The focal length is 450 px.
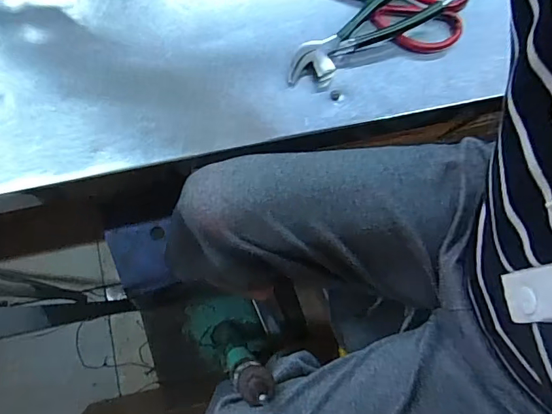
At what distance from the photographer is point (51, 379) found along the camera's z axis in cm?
108.6

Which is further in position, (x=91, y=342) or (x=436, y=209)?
(x=91, y=342)

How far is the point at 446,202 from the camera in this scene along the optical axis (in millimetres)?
488

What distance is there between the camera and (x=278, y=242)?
47.1cm

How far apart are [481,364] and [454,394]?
3.8 centimetres

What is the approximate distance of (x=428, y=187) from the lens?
48.7cm

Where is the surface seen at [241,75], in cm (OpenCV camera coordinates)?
(-3.8, -14.6, 48.9)

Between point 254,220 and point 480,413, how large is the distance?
0.275m

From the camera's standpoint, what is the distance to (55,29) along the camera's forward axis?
466mm

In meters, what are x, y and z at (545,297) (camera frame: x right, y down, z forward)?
(0.143, 0.048, 0.266)

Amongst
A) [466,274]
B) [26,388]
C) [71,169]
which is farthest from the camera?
[26,388]

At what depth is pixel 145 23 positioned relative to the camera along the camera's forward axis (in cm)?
48.1

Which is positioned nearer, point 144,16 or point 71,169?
point 71,169

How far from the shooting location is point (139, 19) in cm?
48.0

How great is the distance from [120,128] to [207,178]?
0.364ft

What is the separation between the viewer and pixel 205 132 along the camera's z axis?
0.468 metres

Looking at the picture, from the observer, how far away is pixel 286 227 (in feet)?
1.500

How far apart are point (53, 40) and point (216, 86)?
0.190 m

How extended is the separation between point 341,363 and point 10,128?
43.9 centimetres

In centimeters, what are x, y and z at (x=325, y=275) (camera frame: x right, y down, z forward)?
(5.3, 7.5, 51.9)

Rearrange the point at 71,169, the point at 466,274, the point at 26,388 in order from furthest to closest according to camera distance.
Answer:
the point at 26,388, the point at 466,274, the point at 71,169

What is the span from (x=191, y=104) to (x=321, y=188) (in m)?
0.165

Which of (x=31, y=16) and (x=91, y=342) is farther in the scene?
(x=91, y=342)
